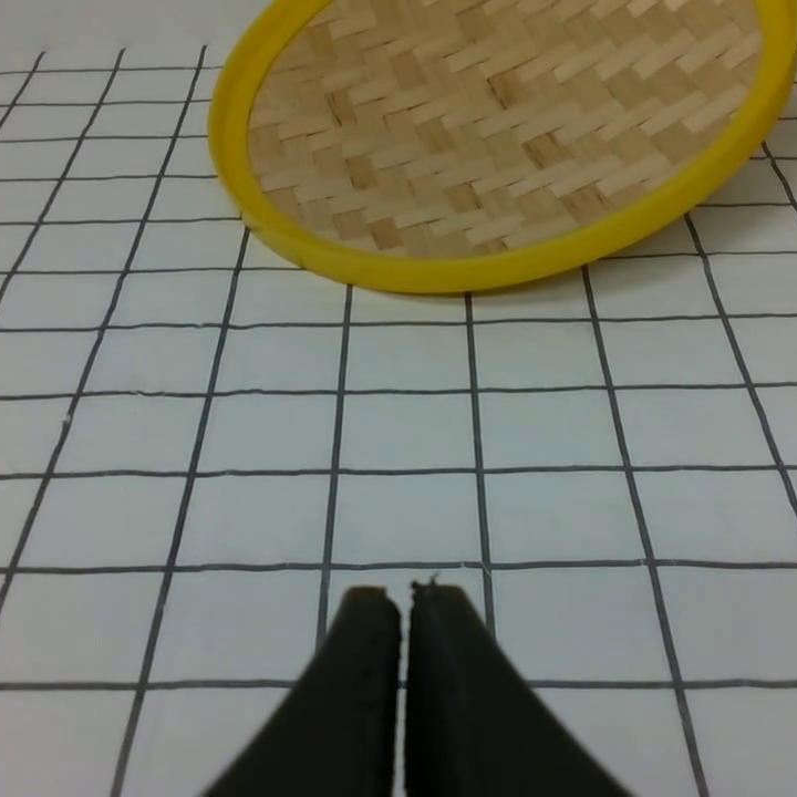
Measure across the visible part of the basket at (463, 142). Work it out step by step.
Actual size ≈ 23.3 cm
Edges: (210, 146), (756, 146)
Size in pixels = 756 - 210 = 546 px
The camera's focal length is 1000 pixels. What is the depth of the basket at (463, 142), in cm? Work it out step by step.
Depth = focal length · actual size / size in pixels = 1000 · 23.3 / 546 = 42.7 cm
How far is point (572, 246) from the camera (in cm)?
37.6
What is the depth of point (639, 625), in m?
0.278
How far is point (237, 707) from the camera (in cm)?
26.4
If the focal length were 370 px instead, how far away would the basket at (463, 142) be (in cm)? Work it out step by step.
Depth = focal length · actual size / size in pixels = 370 · 23.3 / 546 = 15.8 cm
